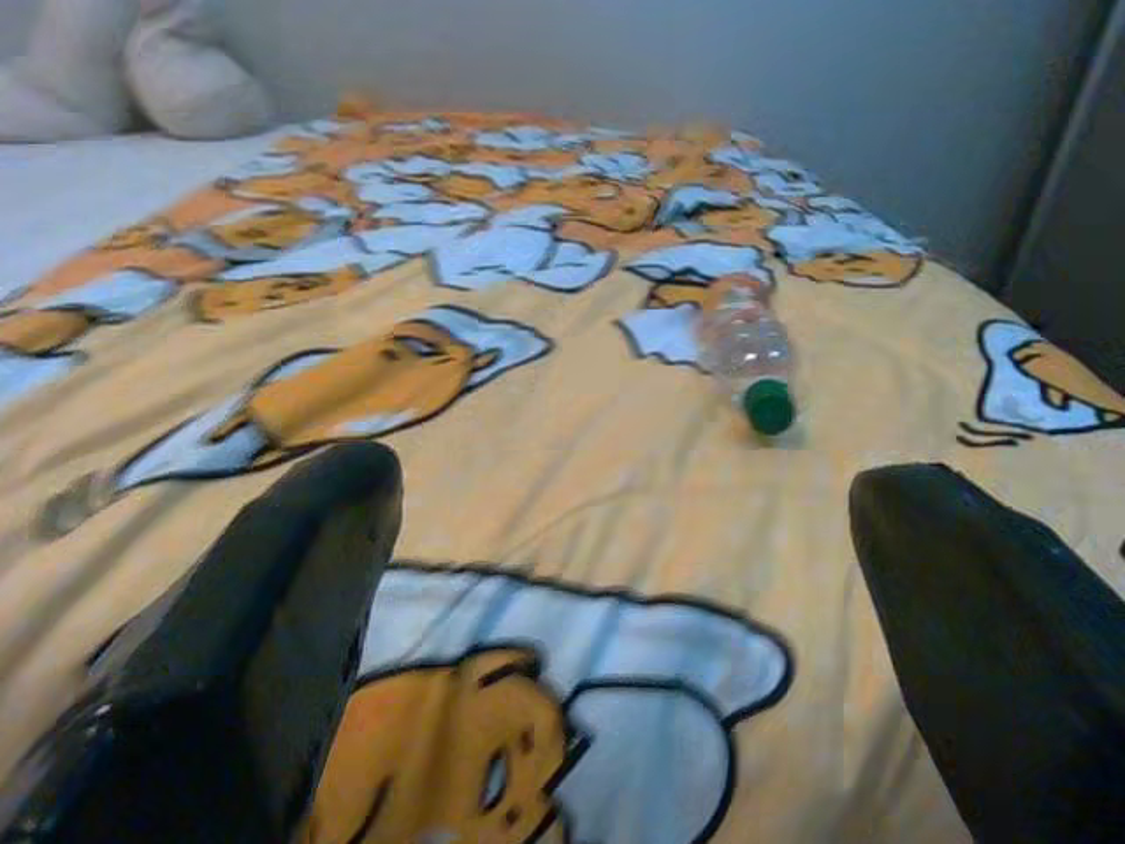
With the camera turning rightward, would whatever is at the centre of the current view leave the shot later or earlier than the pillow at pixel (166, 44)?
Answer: later
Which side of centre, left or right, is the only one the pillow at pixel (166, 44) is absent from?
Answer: right
